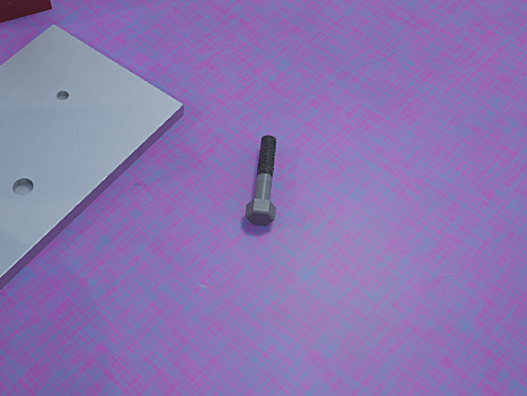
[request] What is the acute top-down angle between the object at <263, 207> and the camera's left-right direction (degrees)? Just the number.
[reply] 85
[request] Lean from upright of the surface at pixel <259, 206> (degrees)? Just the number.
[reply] 88
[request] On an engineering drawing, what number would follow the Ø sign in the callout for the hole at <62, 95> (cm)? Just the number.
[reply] 0.7
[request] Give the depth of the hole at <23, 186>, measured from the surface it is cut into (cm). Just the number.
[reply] 0.4
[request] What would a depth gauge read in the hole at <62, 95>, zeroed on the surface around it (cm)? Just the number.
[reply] 0.3
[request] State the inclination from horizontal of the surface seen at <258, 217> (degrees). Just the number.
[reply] 89
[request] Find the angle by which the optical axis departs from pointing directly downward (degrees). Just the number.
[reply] 34
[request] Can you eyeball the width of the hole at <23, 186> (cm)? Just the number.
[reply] 1.0
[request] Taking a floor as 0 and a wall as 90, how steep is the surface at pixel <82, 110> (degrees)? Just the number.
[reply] 0
